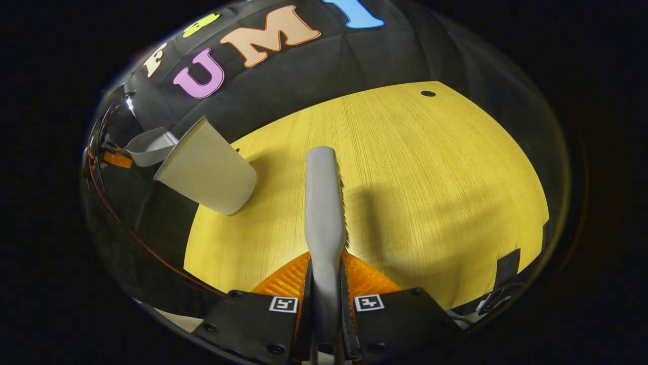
I'd like the distance from the camera to the grey broom located at x=323, y=202. Answer in inches.
Answer:
Estimated at 5.2 inches.
So how far away from us is the yellow desktop located at x=430, y=177 in this picture (inches)?
Answer:
That's 9.8 inches.
Say the depth of the bin located at x=207, y=170. Answer in inches.
Answer:
About 11.3 inches from the camera.
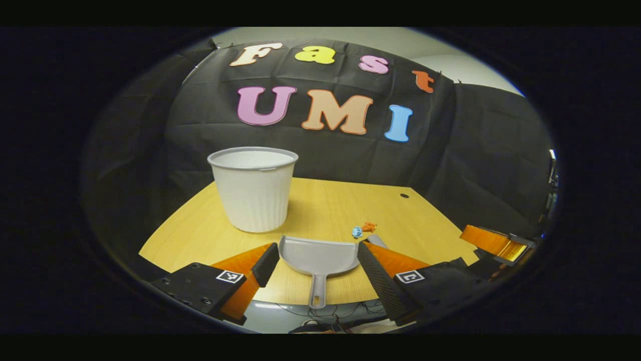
I'd like the distance from the camera to the pale wooden desktop located at x=210, y=235. Answer in inches.
Answer:
Estimated at 11.9 inches.
So how far away from us is the spot at x=229, y=183 in this picture (inches)?
Answer:
That's 11.5 inches.
Say the depth of the spot at x=257, y=219. Answer in inches.
Answer:
About 13.5 inches from the camera.
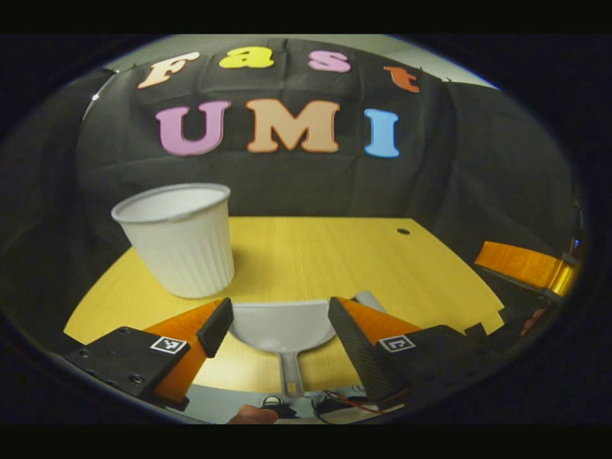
I'd like the distance from the camera to the spot at x=409, y=186. Answer in inches.
Answer:
Estimated at 30.3 inches.
So how far away from us is the spot at x=421, y=183 in this picture (inches)?
Answer:
That's 30.3 inches.
Say the depth of the spot at x=164, y=111. Answer in inches.
Answer:
About 18.1 inches from the camera.
